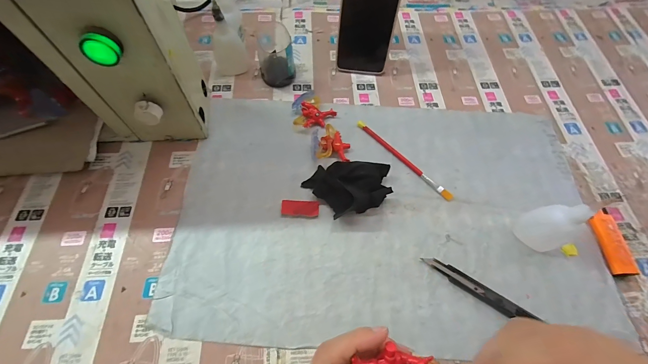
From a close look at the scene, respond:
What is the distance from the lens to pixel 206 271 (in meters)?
0.30

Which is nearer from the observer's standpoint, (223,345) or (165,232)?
(223,345)

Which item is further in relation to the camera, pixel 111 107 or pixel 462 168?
pixel 462 168

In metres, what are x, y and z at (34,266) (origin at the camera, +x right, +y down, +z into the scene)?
(-0.303, 0.089, 0.295)

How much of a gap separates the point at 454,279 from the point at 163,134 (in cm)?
38.6

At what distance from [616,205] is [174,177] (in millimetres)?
548

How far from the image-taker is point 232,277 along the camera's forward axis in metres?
0.29

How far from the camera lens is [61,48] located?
9.74 inches

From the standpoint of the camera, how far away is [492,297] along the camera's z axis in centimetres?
28.8

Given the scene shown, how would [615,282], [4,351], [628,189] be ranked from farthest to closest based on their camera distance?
1. [628,189]
2. [615,282]
3. [4,351]

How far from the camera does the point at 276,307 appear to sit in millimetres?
285

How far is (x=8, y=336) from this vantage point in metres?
0.26

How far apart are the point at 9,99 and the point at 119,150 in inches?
5.52

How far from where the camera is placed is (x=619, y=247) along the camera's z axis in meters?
0.31

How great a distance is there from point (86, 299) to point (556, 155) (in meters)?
0.58

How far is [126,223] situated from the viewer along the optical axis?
1.050ft

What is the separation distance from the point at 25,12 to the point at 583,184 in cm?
59.4

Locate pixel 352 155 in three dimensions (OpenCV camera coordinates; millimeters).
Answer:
(37, -34, 371)

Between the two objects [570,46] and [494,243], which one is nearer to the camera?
[494,243]

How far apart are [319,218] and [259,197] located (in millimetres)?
78

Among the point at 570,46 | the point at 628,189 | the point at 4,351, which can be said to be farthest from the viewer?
the point at 570,46

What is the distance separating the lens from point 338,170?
0.34 m

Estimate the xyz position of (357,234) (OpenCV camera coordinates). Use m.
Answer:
(0.038, 0.060, 0.321)
